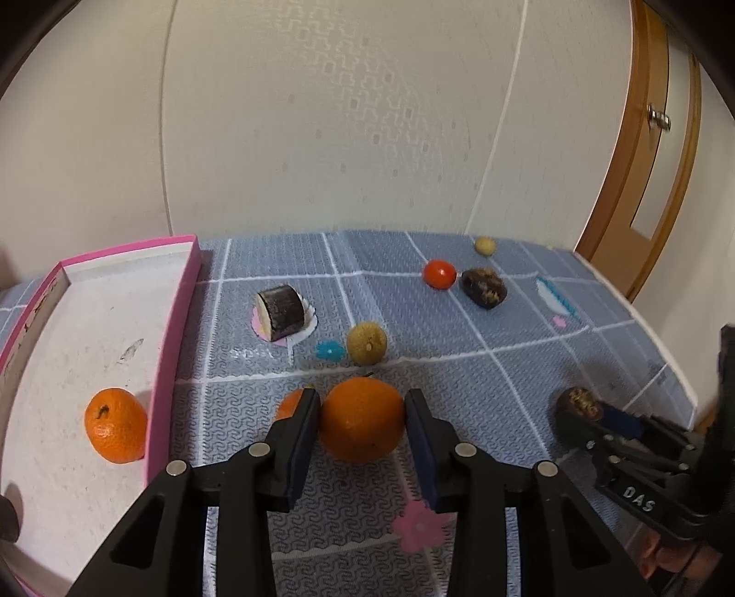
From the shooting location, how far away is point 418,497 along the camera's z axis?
122mm

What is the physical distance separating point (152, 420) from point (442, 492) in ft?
0.405

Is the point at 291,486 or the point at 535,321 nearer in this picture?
the point at 291,486

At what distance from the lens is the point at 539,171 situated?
0.336 metres

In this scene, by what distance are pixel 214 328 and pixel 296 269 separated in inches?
3.78

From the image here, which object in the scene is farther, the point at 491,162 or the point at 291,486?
the point at 491,162

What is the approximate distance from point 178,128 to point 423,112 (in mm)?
257

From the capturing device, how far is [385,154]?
274mm

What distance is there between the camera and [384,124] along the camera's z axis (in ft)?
0.812

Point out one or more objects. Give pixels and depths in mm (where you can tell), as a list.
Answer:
- large orange (362, 427): 105 mm
- tan round fruit (366, 342): 170 mm
- smaller orange fruit (288, 404)
- small beige ball (485, 246): 326 mm
- red tomato (440, 274): 247 mm
- pink-rimmed box (177, 317): 160 mm

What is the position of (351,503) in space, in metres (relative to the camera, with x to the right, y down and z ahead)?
(-0.005, 0.089, 0.116)

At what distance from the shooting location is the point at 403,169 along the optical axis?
0.955 ft

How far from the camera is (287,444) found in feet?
0.252

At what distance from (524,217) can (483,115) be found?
200 millimetres

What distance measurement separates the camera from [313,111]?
8.62 inches

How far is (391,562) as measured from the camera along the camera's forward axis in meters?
0.095

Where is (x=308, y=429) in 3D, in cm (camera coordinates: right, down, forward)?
(-1.9, 3.7, 9.1)

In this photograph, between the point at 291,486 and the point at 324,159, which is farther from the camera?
the point at 324,159
